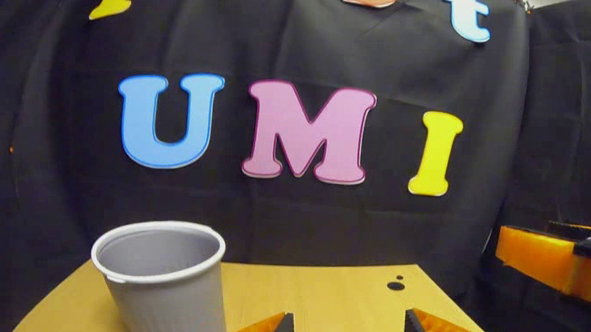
Operator: Give the depth of the wooden desktop at pixel x=326, y=304 relative to the camera. No need to be exact.
Robot: Somewhere near 0.54 m.
Operator: How far does the camera sit from the spot at x=445, y=104? No need to be exact.
Robot: Its depth is about 0.66 m.
Operator: What's the camera depth reading for the spot at x=432, y=73? No need to be exact.
Robot: About 0.65 m.
Operator: What's the straight distance from the wooden desktop at pixel x=326, y=304 over to the spot at x=263, y=2? No need to be exact.
Robot: 0.83 m or so.
Operator: Let me know the depth of the spot at x=515, y=76. No need to be exact.
Robot: Depth: 0.65 m.
Operator: Can you measure the spot at x=275, y=100 to the spot at x=355, y=136? No need to be exact.
Robot: It's about 0.21 m.
